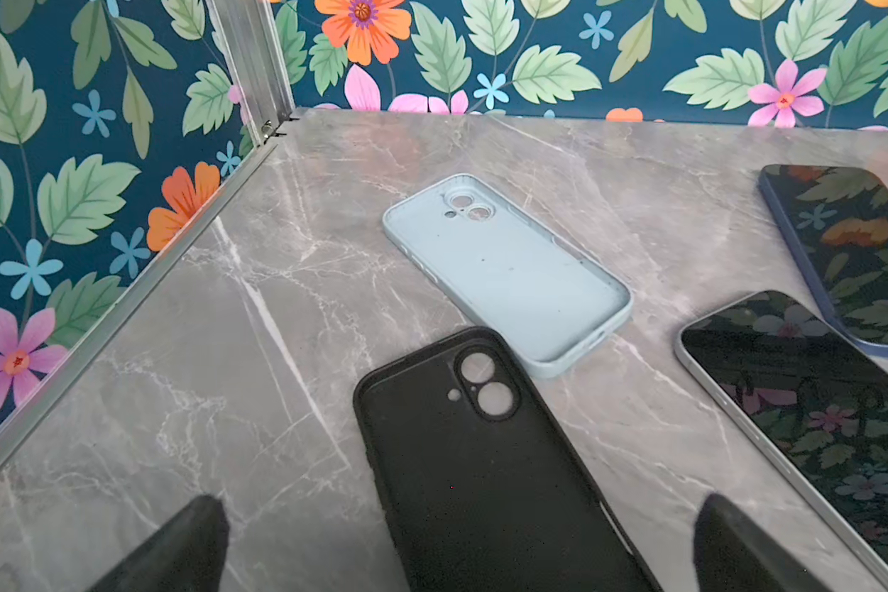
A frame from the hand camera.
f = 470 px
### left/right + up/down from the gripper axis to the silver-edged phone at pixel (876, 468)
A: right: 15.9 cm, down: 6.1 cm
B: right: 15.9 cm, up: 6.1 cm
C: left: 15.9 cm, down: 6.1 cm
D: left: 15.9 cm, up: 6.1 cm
A

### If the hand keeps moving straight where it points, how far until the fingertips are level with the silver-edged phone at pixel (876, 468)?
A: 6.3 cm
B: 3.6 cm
A

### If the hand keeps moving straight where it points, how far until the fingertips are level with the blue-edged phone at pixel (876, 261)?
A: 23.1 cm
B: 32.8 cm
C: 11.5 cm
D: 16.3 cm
D

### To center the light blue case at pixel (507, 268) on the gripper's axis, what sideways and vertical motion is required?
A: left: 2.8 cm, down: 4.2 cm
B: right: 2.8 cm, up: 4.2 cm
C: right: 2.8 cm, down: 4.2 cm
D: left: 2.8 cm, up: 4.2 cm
C

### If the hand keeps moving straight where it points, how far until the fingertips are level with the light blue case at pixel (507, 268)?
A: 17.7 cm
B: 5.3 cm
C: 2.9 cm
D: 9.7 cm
A

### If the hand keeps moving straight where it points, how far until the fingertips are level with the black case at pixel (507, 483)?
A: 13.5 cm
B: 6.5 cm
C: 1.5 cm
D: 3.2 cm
B

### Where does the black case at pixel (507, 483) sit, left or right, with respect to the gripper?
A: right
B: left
A

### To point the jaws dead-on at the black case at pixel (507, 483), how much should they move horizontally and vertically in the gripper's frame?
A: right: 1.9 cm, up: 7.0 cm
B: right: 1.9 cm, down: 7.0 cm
B

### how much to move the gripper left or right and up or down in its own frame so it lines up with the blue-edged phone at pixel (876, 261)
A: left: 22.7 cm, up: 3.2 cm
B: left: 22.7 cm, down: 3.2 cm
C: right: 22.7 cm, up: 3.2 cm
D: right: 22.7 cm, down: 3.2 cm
D

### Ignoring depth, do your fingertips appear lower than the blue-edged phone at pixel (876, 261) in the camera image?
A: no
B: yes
B

